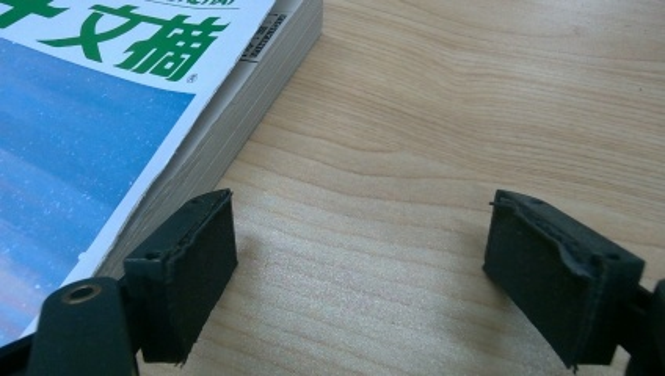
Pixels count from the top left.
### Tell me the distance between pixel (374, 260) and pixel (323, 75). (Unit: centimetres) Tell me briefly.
Measured in 3D, the distance from pixel (374, 260) to pixel (323, 75) is 7.9 centimetres.

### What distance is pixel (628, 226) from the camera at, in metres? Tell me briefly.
The z-distance from the camera to pixel (628, 226) is 0.106 metres.

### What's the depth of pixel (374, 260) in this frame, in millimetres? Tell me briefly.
Pixel (374, 260) has a depth from the camera of 102 millimetres.

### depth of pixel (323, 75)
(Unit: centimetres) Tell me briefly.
Pixel (323, 75) appears at a camera distance of 13.9 centimetres.

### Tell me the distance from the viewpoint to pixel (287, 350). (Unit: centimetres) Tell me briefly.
Pixel (287, 350) has a depth from the camera of 9.0 centimetres.

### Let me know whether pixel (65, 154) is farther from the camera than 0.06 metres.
yes

